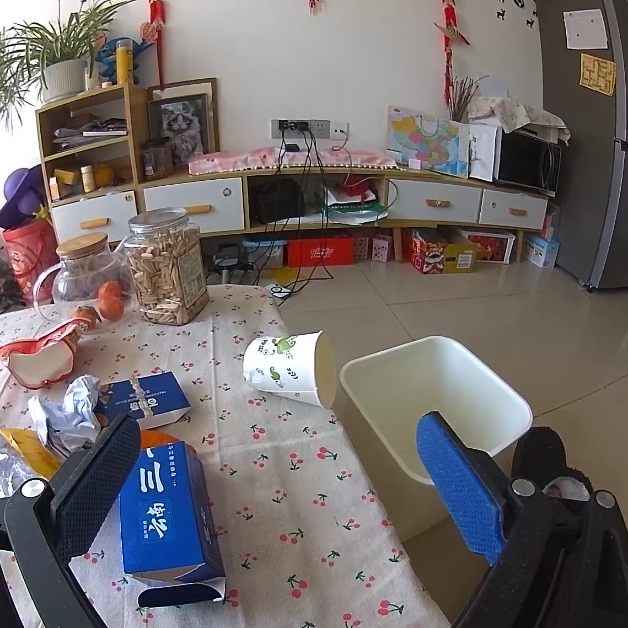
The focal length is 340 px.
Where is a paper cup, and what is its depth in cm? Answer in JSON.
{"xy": [294, 366], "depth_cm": 30.2}
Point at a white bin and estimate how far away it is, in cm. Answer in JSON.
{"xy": [392, 386], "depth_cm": 51.1}
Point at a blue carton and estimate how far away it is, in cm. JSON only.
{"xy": [168, 536], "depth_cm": 17.7}
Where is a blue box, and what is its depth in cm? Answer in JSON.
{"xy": [156, 401], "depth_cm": 31.0}
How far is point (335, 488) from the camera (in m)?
0.255
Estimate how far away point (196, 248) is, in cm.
46.1
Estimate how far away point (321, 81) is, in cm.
119.1
